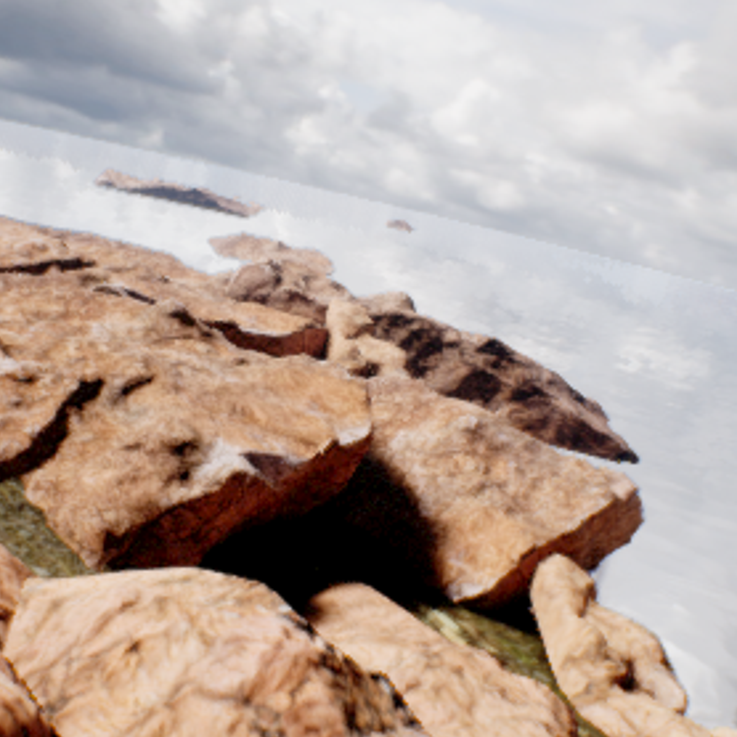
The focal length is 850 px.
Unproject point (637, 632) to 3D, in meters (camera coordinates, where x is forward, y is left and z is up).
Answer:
(54.63, -16.13, -16.13)

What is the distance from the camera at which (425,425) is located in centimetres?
7591

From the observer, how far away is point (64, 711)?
2330cm

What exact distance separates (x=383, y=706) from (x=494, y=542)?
111 ft

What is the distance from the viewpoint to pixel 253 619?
26.8m

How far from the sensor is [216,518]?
4048cm

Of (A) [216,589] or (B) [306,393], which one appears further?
(B) [306,393]

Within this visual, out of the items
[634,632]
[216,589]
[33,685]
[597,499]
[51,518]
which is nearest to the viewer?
[33,685]

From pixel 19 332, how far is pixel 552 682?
4166cm

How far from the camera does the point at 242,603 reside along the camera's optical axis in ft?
90.1

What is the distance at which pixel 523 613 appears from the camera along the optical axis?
60.6m

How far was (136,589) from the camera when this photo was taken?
87.4 feet

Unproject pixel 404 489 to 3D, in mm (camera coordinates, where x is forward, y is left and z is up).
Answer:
(65968, -2415, -9243)

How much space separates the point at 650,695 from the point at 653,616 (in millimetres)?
16225

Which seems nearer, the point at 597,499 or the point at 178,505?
the point at 178,505

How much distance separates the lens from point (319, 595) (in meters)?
45.1

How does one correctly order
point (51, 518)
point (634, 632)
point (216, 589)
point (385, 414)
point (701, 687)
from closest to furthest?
1. point (216, 589)
2. point (51, 518)
3. point (634, 632)
4. point (701, 687)
5. point (385, 414)

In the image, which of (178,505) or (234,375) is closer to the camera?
(178,505)

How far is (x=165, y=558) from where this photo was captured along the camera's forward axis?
129ft

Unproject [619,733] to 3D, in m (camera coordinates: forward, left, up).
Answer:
(46.49, -12.72, -18.93)

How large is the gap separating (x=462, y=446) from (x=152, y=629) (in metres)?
48.7

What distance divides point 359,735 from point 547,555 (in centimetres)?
3716

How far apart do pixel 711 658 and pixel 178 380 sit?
41.7 m
